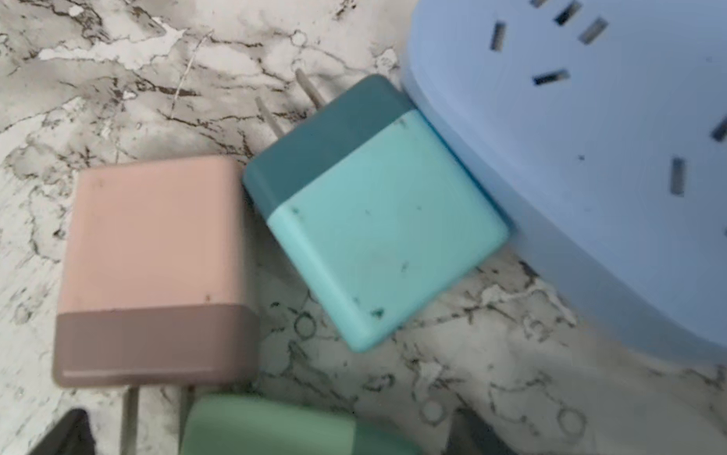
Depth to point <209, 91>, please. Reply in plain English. It's about 0.147 metres away.
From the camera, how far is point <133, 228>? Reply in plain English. Roughly 0.110 metres.
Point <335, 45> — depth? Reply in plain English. It's 0.150 metres away.
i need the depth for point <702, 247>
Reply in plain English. It's about 0.108 metres away.
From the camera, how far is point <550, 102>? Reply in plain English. Somewhere near 0.114 metres.
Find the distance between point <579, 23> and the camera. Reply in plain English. Its depth is about 0.118 metres.
